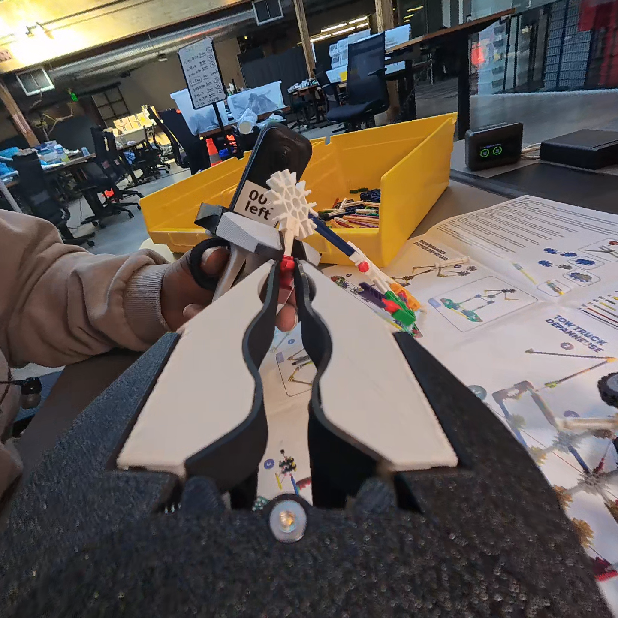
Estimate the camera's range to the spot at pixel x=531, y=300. Close to 11.3 inches.
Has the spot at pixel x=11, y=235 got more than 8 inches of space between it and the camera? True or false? true
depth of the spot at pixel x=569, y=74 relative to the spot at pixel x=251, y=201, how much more Approximately 154.1 inches.
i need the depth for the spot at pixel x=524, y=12 About 174.0 inches.
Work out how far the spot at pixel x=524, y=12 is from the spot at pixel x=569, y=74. Somewhere around 41.7 inches.
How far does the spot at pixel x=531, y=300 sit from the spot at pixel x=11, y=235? roughly 19.1 inches
